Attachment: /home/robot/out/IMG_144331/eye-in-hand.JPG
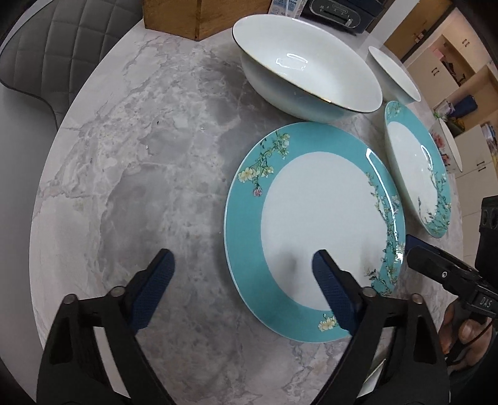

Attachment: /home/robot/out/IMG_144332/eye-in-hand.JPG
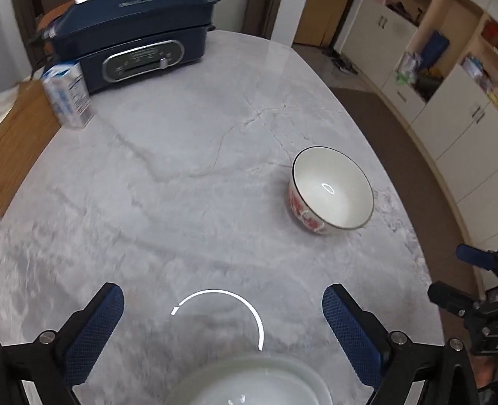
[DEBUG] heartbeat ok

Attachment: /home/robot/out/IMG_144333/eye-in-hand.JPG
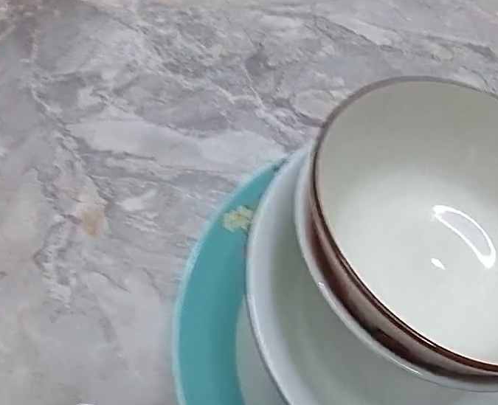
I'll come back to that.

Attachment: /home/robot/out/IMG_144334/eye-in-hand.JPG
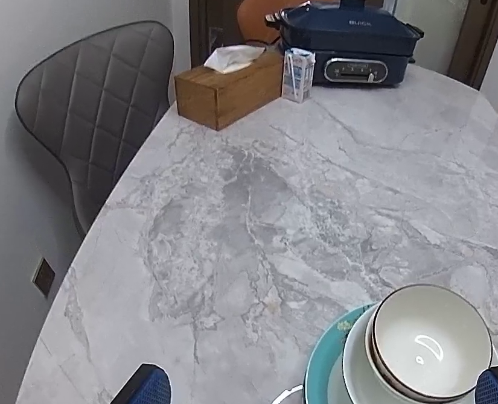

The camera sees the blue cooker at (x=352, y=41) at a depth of 76.6 cm.
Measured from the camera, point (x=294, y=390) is 34.8 cm away.
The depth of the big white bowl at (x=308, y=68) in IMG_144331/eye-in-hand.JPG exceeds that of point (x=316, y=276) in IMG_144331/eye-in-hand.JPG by 8.8 cm.
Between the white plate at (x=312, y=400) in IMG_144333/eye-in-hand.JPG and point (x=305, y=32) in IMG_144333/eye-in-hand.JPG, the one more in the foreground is the white plate at (x=312, y=400) in IMG_144333/eye-in-hand.JPG.
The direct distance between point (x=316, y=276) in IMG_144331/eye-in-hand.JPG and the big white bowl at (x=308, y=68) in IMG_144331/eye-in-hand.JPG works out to 23.6 cm.
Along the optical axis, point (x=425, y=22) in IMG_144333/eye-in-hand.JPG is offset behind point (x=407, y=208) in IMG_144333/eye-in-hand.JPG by 22.6 cm.
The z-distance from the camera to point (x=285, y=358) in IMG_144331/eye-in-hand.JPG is 11.7 cm.
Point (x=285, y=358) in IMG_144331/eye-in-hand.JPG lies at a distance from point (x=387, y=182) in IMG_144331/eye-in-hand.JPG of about 20.0 cm.
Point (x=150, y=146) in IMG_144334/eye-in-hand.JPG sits 68.4 cm from the camera.
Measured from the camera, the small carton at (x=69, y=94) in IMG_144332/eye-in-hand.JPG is 25.3 cm away.
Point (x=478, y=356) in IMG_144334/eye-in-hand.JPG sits 26.1 cm from the camera.
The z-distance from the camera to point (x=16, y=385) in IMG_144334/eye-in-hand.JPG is 83.4 cm.
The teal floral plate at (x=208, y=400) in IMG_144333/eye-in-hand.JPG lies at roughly 15.7 cm from the camera.
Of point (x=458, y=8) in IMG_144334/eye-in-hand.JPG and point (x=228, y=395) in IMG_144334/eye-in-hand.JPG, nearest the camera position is point (x=228, y=395) in IMG_144334/eye-in-hand.JPG.
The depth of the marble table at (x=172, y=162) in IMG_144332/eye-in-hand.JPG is 31.7 cm.
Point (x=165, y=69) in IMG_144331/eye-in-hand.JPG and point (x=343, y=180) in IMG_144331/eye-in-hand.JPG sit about 21.9 cm from each other.
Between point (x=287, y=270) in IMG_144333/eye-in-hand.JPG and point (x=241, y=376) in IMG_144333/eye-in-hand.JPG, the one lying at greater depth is point (x=241, y=376) in IMG_144333/eye-in-hand.JPG.
